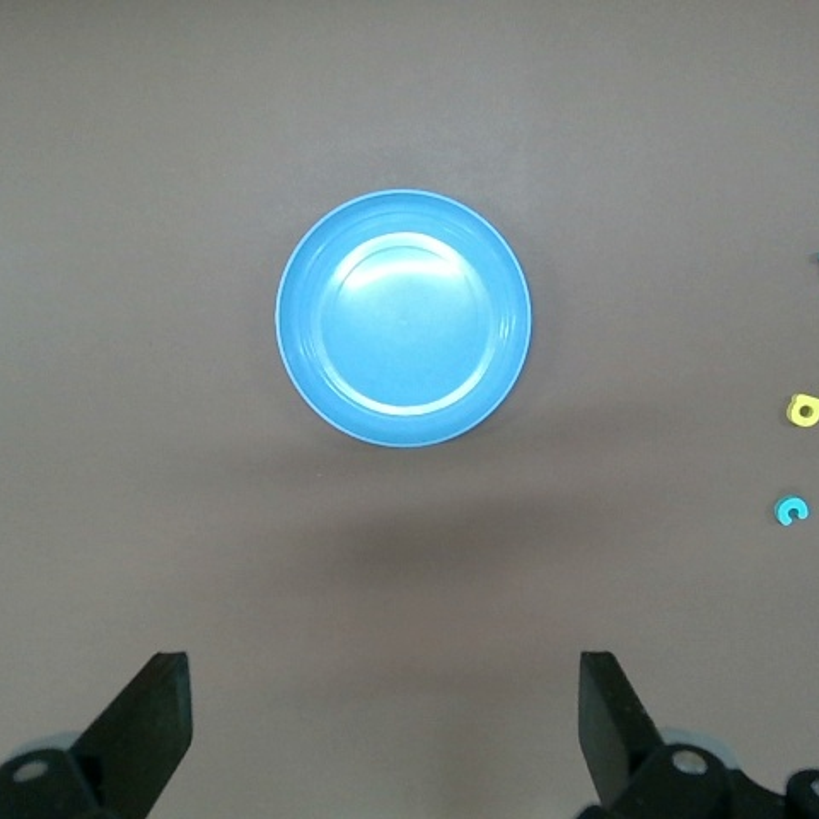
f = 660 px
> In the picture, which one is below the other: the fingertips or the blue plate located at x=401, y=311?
In the picture, the fingertips are below the blue plate located at x=401, y=311.
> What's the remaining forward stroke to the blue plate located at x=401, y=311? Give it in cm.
37.6cm.
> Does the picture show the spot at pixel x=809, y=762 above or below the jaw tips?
The spot at pixel x=809, y=762 appears below the jaw tips in the picture.
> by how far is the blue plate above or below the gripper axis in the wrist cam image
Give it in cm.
Roughly 11.4cm up.
